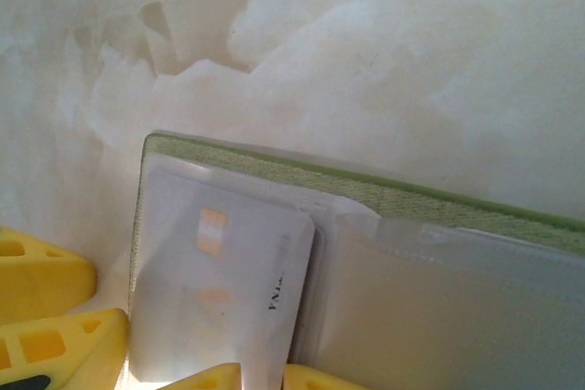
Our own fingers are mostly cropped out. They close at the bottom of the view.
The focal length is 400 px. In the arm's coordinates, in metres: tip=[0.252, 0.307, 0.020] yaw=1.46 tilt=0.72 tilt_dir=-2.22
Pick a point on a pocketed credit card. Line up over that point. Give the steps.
Pocketed credit card: pixel (219, 279)
Spot straight below the gripper: (277, 374)
Error right in the picture ≈ -0.019 m
Error up in the picture ≈ 0.021 m
Picture right, in the arm's axes = (cos(yaw), sin(yaw)) = (cos(1.46), sin(1.46)) = (0.111, 0.994)
Picture up, in the arm's axes = (-sin(yaw), cos(yaw)) = (-0.994, 0.111)
Move = error right * picture right + error up * picture up = -0.019 * (0.111, 0.994) + 0.021 * (-0.994, 0.111) = (-0.023, -0.017) m
Goal = tip + move = (0.252, 0.307) + (-0.023, -0.017) = (0.229, 0.290) m
Distance to move = sqrt((-0.023)^2 + (-0.017)^2) = 0.029 m
Lined up to begin with (within 0.02 m)? 0.029 >= 0.02, so no
